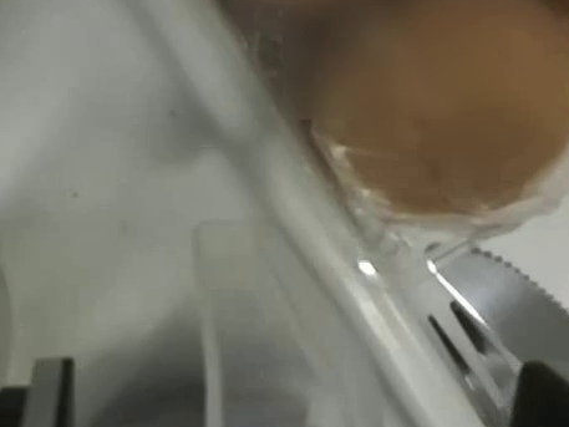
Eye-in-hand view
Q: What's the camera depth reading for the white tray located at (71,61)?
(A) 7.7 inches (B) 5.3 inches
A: (A)
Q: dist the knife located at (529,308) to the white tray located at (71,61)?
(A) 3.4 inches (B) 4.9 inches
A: (B)
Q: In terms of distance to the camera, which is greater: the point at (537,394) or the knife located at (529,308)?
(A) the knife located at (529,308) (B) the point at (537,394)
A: (A)
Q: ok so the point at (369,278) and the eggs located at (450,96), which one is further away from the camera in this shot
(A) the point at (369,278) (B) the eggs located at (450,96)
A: (A)
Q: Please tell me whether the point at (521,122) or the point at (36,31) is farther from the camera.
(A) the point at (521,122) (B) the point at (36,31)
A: (B)
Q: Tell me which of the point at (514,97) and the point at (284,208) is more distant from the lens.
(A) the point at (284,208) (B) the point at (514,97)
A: (A)
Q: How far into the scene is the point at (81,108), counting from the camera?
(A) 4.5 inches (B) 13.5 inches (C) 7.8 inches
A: (C)
